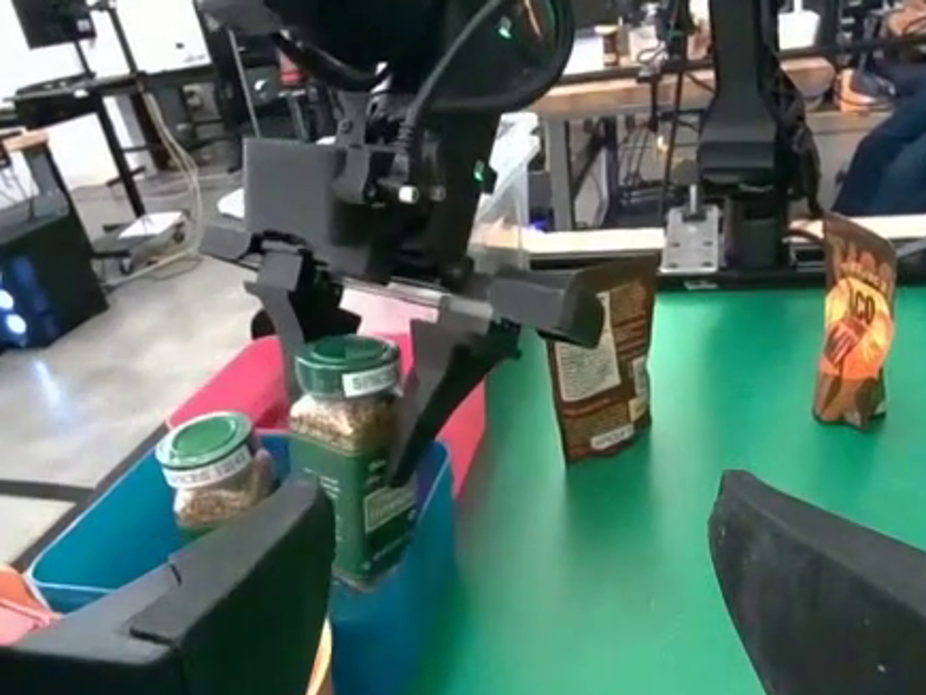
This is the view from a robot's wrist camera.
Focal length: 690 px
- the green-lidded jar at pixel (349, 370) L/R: left
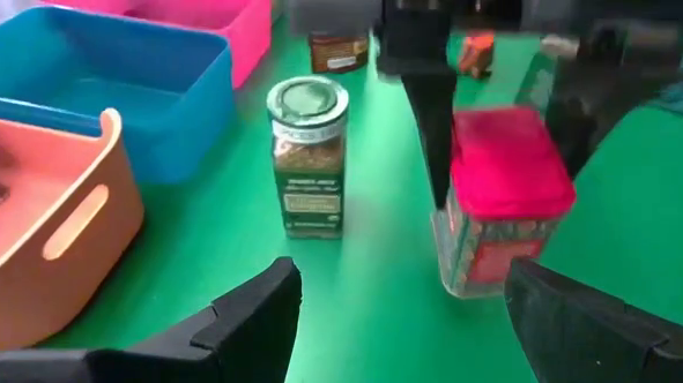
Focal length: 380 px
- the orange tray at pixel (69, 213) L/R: left
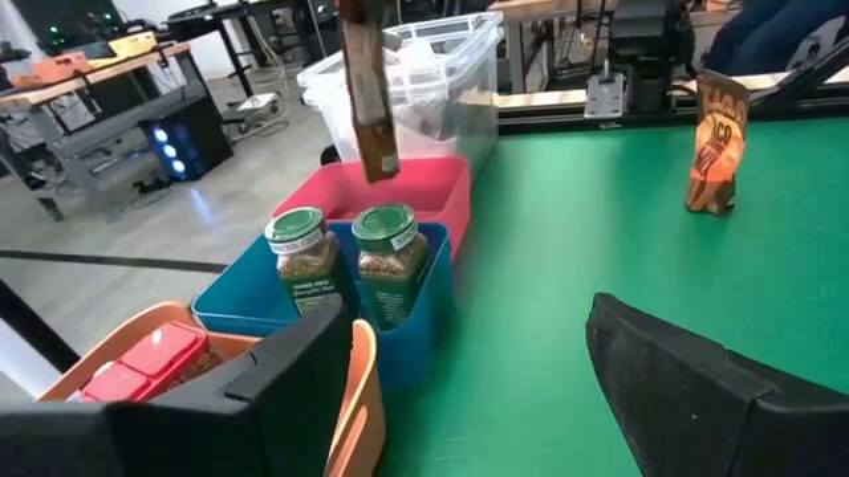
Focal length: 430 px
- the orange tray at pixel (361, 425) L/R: left
